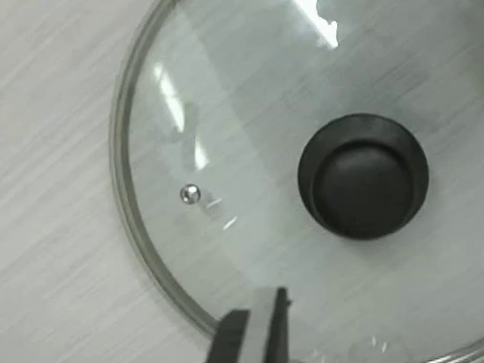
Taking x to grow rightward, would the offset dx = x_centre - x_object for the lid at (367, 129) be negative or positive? Negative
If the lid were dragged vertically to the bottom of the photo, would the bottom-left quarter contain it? No
